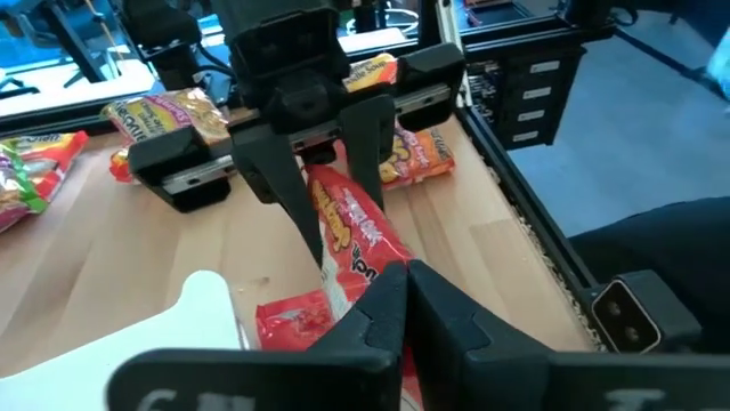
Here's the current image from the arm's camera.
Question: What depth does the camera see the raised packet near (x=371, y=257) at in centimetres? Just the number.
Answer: 12.5

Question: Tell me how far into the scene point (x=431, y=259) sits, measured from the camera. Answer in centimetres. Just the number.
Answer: 32.9

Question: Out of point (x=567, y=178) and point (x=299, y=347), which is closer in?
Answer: point (x=299, y=347)

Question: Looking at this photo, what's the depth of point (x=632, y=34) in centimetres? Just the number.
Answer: 216.3

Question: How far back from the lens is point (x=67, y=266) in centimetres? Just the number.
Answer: 36.7

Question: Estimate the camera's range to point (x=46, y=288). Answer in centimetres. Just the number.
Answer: 35.1

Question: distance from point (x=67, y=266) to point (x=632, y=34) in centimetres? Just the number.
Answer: 281.2

